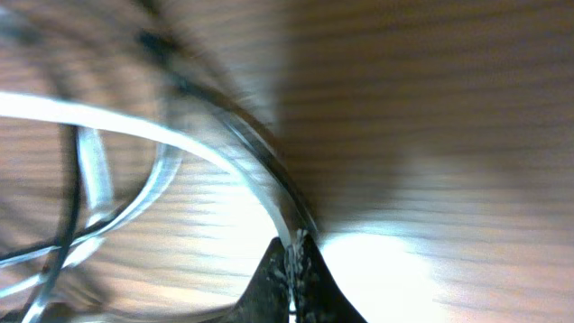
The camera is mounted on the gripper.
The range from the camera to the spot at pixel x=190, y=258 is 4.4 inches.
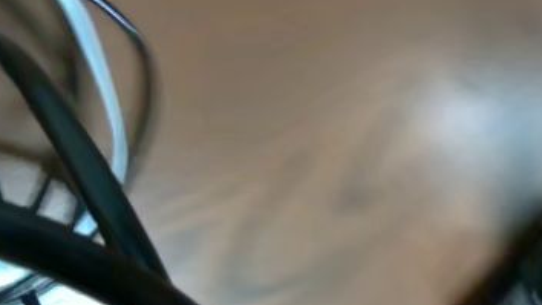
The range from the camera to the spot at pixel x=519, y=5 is 16.3 inches.
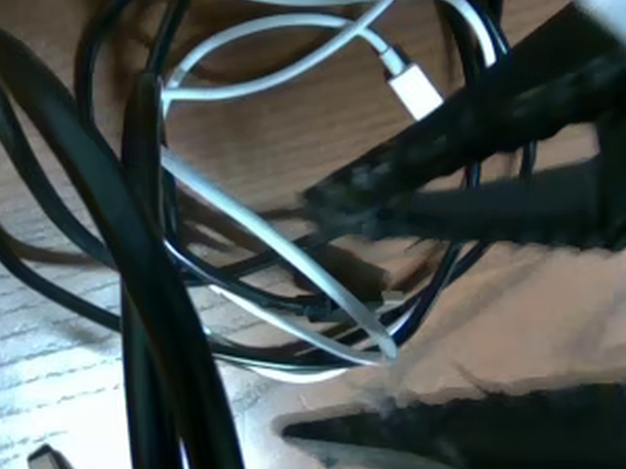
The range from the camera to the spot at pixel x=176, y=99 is 7.5 inches.
